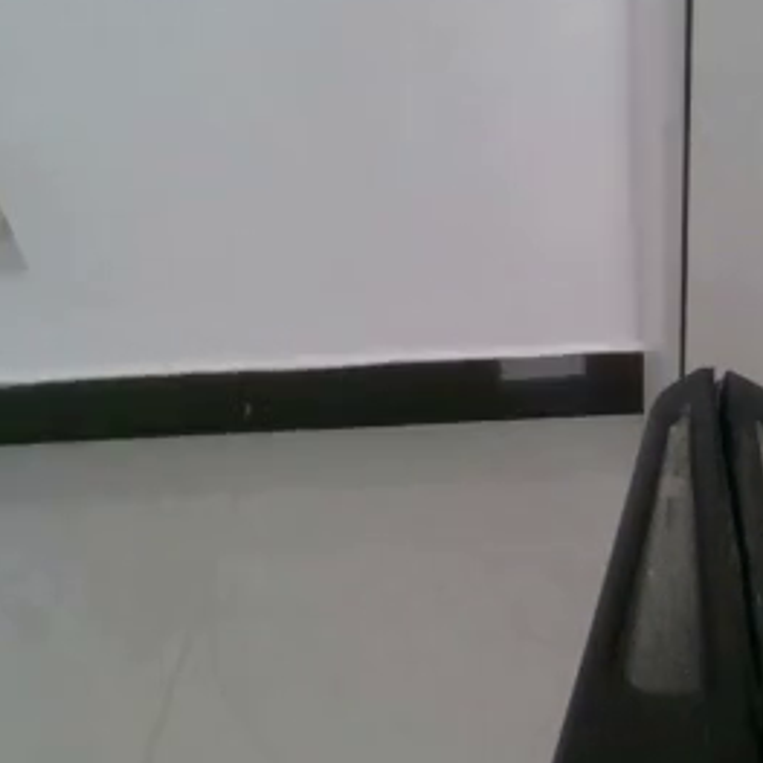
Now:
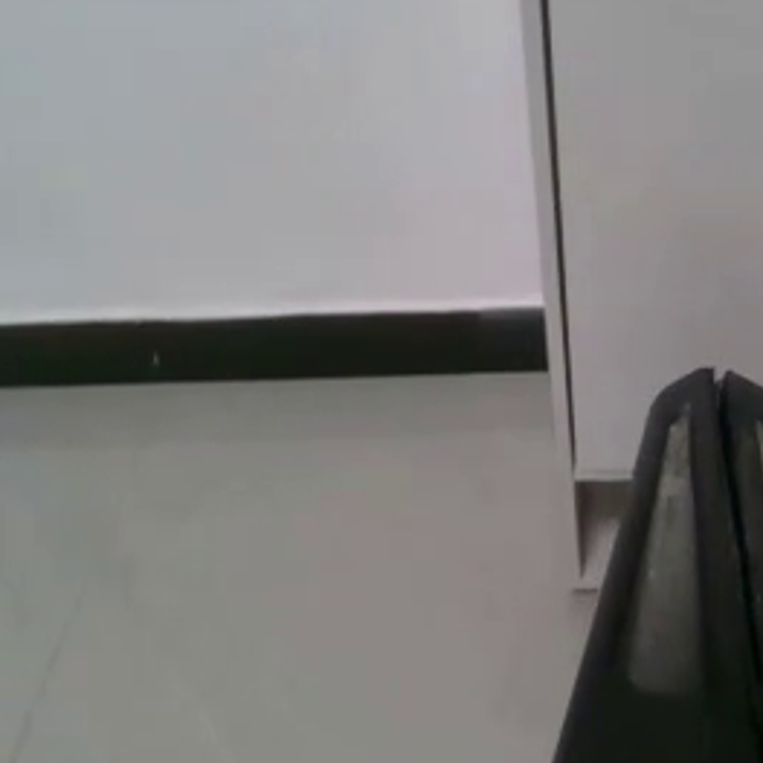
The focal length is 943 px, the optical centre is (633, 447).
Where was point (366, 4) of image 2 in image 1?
[472, 69]
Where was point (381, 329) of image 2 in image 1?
[468, 375]
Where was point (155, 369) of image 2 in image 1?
[250, 419]
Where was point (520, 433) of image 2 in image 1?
[604, 472]
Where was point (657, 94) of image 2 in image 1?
out of view
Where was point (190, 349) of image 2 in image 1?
[285, 398]
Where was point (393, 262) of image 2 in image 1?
[482, 311]
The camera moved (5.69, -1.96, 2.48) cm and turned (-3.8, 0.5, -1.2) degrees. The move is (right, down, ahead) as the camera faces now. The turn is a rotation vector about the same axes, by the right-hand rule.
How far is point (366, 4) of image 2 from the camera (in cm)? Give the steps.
Same point in image 1: (472, 69)
Lens distortion: small
Corrected for the turn = (472, 69) rotated by (3.8, -0.5, 1.2) degrees = (467, -10)
Parallax in x = 467 - 366 = 101 px
Pixels from centre = 467 - 633 = -166 px
Depth = (focal length · move right - pixels from centre · move ahead) / parallax = (943 · 5.69 - (-166) · 2.48) / 101 = (5365.67 - (-411.68)) / 101 = 5777.35 / 101 = 57.2 cm
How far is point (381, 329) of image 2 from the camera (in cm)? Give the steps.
Same point in image 1: (468, 375)
Lens distortion: small
Corrected for the turn = (468, 375) rotated by (3.8, -0.5, 1.2) degrees = (460, 308)
Parallax in x = 460 - 381 = 79 px
Pixels from centre = 460 - 633 = -173 px
Depth = (focal length · move right - pixels from centre · move ahead) / parallax = (943 · 5.69 - (-173) · 2.48) / 79 = (5365.67 - (-429.04)) / 79 = 5794.71 / 79 = 73.4 cm
